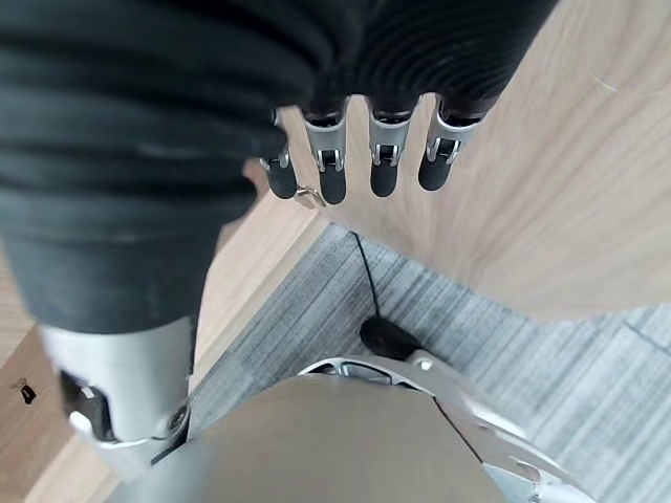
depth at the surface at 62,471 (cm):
62
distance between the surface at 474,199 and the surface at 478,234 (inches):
3
